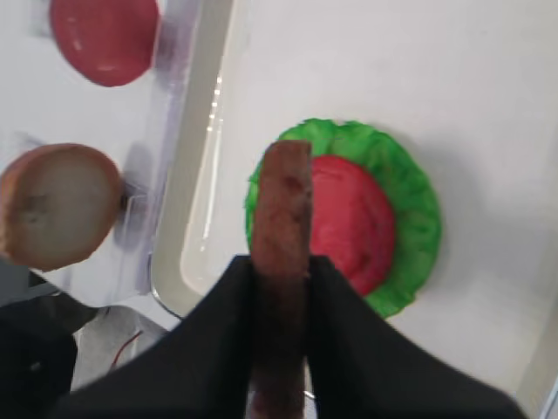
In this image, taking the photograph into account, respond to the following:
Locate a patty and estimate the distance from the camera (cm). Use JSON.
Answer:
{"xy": [281, 263], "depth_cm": 10.2}

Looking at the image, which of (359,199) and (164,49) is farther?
(164,49)

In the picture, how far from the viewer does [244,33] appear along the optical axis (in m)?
0.288

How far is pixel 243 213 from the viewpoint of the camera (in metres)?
0.307

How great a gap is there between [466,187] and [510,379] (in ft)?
0.351

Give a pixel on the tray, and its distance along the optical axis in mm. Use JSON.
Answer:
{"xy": [196, 219], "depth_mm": 329}

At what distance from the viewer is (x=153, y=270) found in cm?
32.1

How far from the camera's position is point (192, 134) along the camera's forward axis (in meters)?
0.305

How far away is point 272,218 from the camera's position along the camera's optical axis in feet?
0.339

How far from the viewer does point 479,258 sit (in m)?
0.235

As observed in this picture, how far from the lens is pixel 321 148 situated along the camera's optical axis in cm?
24.8

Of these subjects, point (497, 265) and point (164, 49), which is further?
point (164, 49)

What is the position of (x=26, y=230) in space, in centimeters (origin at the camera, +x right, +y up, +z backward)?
(-16.9, -2.3, -28.5)

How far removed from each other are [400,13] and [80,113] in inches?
10.95

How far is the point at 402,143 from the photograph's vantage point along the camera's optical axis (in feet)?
0.814

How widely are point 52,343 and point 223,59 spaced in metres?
0.335

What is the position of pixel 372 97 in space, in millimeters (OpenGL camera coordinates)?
(54, 59, -254)

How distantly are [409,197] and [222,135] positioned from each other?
145 millimetres

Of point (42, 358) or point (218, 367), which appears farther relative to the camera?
point (42, 358)
